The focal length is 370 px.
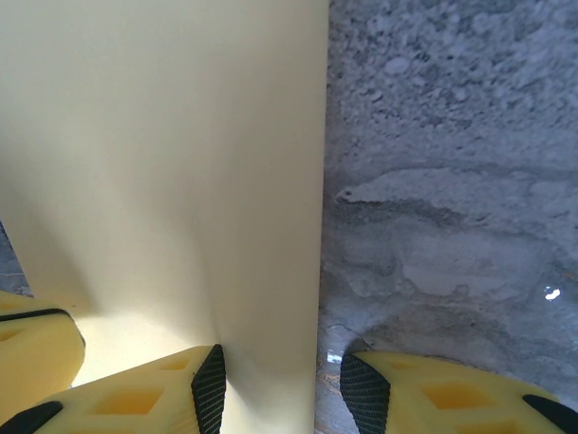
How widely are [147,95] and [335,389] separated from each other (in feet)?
0.269

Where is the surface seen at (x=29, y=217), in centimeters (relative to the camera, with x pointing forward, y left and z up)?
(9.6, 6.8, 0.0)

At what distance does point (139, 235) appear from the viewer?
0.088 meters

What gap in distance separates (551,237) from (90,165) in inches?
3.64

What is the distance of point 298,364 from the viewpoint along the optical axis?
92 mm

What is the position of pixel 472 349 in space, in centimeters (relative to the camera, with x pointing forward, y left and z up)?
(7.8, -3.9, -2.8)

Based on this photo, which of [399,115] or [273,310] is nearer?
[399,115]

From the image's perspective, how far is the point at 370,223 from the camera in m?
0.071

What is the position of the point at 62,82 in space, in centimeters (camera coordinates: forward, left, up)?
(7.4, 4.6, 2.7)

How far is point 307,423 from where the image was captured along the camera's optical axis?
0.103m

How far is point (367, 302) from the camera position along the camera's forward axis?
0.080 meters

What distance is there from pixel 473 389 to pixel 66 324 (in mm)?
95

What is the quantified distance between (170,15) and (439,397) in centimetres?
8.5

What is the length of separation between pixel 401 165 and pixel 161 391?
0.197ft

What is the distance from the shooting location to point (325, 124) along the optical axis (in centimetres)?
6.4

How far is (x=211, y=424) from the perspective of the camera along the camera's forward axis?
0.081 m

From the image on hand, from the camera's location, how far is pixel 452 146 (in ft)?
0.199

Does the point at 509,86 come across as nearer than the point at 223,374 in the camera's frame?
Yes

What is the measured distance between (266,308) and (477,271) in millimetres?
46

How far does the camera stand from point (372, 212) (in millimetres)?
70
